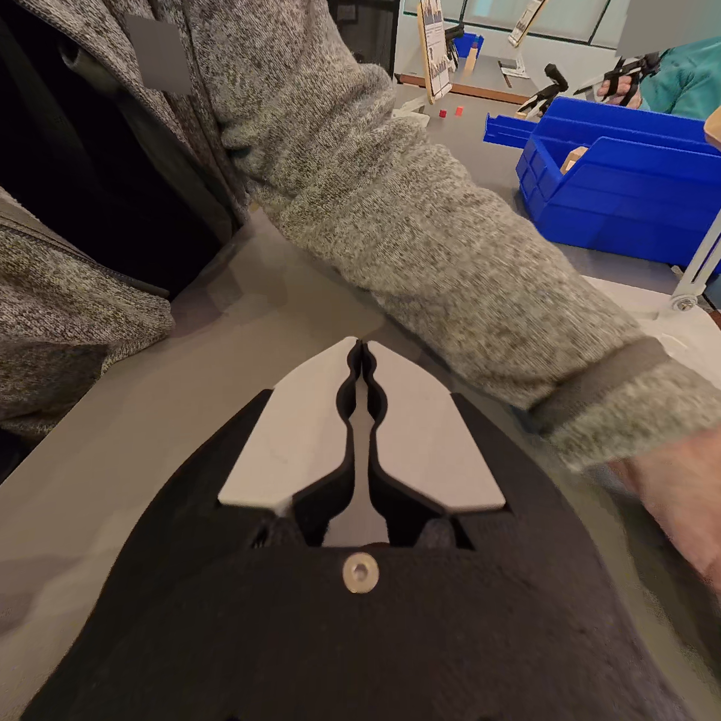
Q: Depth-wise, point 538,496 or point 534,374: which comes first? Reply in plain English.
A: Point 538,496 is the nearer one.
Q: Depth-wise, point 284,451 or the grey sleeve at 429,253: which comes first? Reply in plain English.
A: Point 284,451 is the nearer one.
Q: What's the depth to point 338,73, in millimeters? Reply in plain English.
A: It's about 204 millimetres away.
Q: Guess how far point 79,300 is from the lens. Give it in millimeters. Reply in plain English.
A: Roughly 195 millimetres.
Q: Distance of the grey sleeve at 429,253 relative to point 508,228, in millimeters? Reply in plain English.
A: About 50 millimetres, straight-line.
Q: Give me the depth of point 508,228. Give it in millimeters. Reply in plain English.
A: 191 millimetres or so.
Q: At what distance from the camera does point 156,118 appear, in millimeters? Reply in plain English.
A: I'd estimate 212 millimetres.
